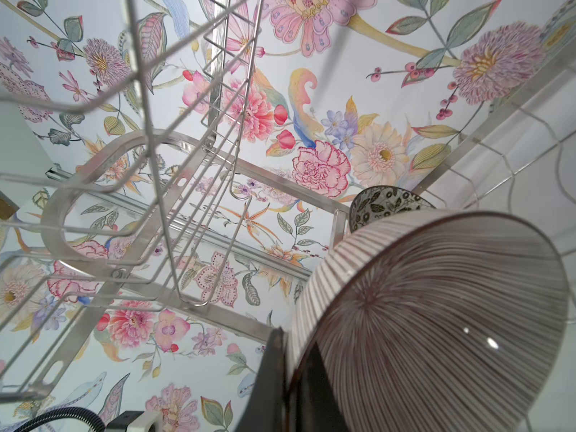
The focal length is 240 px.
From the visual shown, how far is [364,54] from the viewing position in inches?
13.18

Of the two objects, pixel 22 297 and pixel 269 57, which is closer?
pixel 269 57

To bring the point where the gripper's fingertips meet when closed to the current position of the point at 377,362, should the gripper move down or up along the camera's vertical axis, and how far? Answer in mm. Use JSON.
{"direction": "down", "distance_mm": 28}

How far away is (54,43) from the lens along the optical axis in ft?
1.474

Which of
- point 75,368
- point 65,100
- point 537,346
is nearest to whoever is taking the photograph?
point 537,346

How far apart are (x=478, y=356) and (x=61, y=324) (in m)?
0.898

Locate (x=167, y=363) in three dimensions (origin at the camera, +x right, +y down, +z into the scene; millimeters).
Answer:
(-332, 379, 685)

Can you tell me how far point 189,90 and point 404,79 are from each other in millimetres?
380

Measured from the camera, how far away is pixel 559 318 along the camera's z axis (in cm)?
10.3

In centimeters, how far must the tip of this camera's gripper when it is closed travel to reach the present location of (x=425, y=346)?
8.3

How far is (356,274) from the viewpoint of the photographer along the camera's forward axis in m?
0.071

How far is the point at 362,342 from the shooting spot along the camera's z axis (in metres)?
0.138

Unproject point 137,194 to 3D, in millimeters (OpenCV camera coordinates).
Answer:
(-501, -69, 801)

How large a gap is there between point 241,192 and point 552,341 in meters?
0.614

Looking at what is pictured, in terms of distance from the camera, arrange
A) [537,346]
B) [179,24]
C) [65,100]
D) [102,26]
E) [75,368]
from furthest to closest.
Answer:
[75,368]
[65,100]
[102,26]
[179,24]
[537,346]

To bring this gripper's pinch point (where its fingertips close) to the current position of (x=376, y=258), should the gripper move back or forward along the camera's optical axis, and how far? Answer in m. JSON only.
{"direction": "back", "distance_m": 0.024}

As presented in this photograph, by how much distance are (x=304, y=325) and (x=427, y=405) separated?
0.095 metres

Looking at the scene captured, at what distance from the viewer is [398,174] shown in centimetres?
46.4

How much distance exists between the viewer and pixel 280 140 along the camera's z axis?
0.489 meters

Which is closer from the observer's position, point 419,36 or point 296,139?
point 419,36

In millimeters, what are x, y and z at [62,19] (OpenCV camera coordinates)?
(-398, -325, 410)

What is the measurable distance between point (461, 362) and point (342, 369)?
5.8 cm

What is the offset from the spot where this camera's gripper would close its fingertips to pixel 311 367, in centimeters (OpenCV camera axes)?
(0.8, -0.5, -2.4)

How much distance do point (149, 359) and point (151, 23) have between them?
0.739m

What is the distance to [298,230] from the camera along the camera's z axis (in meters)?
0.721

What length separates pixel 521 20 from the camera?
26.5 cm

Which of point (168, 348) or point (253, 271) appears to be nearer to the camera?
point (168, 348)
